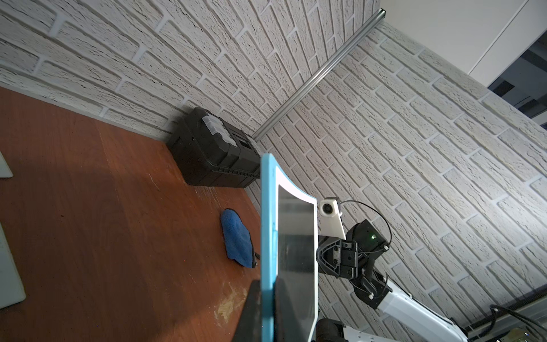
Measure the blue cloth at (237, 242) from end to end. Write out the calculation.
Real size ≈ 18.1 cm
Opposite edges: (223, 210), (248, 267)
Size in the image = √((248 - 223)² + (267 - 210)²) = 62 px
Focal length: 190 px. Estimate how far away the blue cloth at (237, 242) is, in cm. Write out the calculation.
Depth = focal length · real size / size in the image = 190 · 18.1 / 62 = 55.5 cm
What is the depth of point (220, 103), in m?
0.703
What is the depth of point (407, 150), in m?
0.692
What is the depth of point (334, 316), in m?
0.723
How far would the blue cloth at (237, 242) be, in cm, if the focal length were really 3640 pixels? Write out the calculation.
Depth = focal length · real size / size in the image = 3640 · 18.1 / 62 = 1062.6 cm
